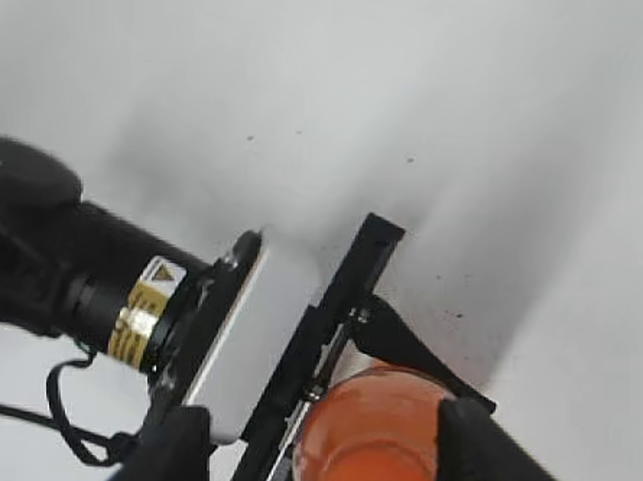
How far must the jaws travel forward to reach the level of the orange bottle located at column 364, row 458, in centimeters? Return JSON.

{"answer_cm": 3}

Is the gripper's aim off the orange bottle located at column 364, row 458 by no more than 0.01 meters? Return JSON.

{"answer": false}

